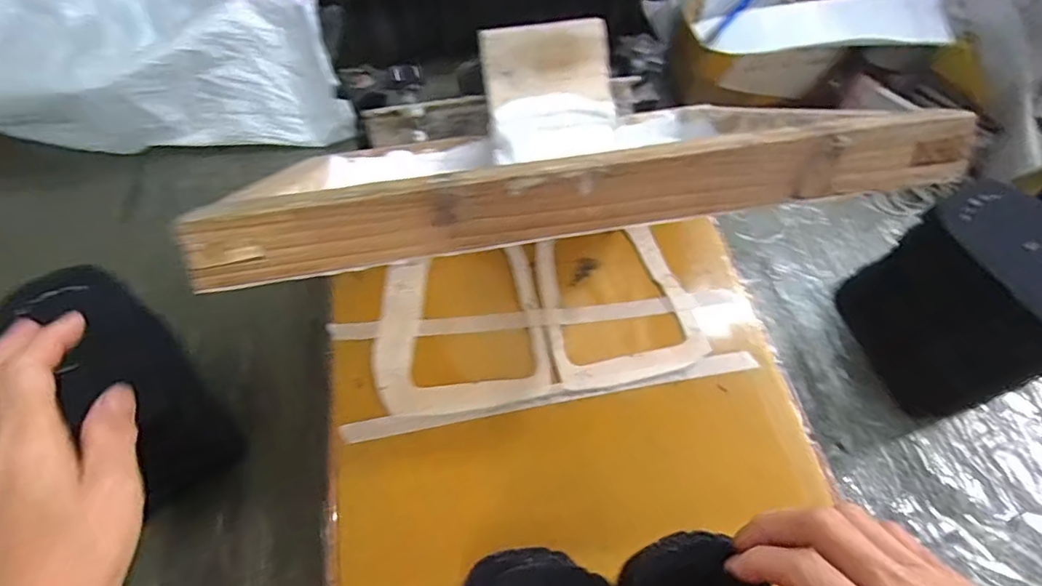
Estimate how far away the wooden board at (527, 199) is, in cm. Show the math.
Endpoints: (175, 238), (975, 117)
True size: about 35.9 cm
Apparent size = sqrt((975 - 175)^2 + (238 - 117)^2) = 809 px
Focal length: about 520 px
Depth = focal length * true size / apparent size = 520 * 35.9 / 809 = 23.1 cm
